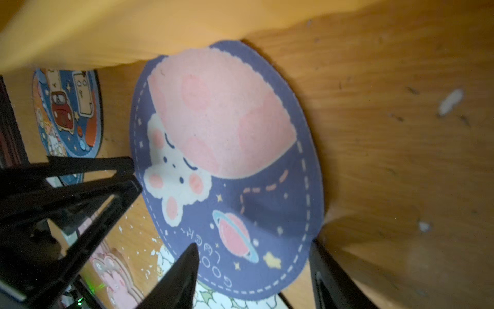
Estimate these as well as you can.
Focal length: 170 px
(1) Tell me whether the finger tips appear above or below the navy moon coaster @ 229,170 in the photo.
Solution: below
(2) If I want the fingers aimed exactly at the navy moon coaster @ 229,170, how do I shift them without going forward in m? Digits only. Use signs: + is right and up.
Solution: [-0.013, +0.029]
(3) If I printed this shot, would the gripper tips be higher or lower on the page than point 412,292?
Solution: higher
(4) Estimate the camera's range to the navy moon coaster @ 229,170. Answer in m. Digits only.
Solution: 0.112
